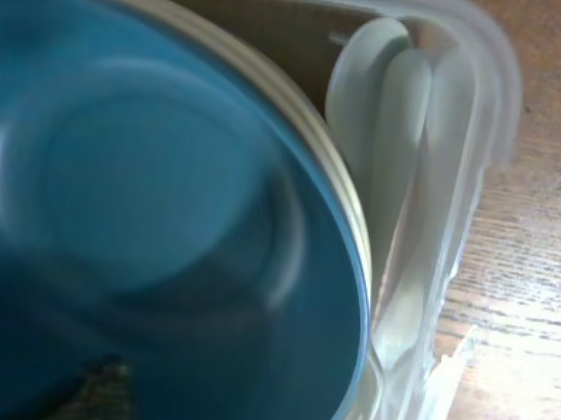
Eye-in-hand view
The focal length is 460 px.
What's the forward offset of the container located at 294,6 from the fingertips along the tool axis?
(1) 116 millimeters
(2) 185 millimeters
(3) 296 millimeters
(1)
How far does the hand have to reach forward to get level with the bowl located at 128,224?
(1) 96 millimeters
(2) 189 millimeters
(1)
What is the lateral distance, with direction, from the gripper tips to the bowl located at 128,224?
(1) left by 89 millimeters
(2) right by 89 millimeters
(1)
